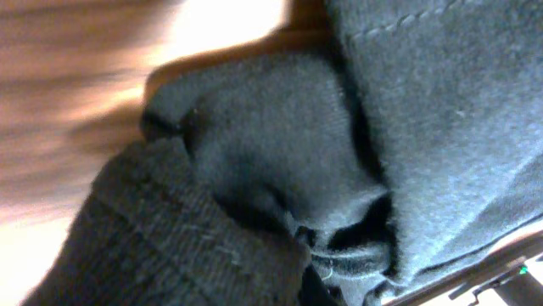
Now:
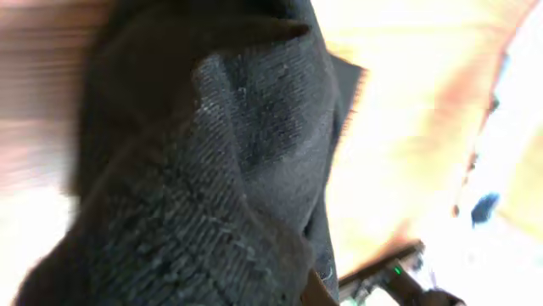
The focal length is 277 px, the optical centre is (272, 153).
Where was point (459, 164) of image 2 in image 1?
out of view
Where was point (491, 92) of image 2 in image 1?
out of view
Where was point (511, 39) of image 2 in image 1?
out of view
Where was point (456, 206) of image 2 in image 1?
out of view
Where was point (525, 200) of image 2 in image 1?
out of view
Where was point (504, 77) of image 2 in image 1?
out of view
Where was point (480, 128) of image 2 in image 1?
out of view
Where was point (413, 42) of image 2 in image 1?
out of view
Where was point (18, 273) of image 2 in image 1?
out of view
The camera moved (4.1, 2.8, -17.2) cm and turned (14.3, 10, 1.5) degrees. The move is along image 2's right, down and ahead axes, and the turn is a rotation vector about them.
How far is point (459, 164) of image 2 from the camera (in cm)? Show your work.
Match in image 1: out of view, so can't triangulate
Depth by eye: about 58.0 cm
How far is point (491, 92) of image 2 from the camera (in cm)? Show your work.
Match in image 1: out of view, so can't triangulate
Depth by eye: about 49.3 cm
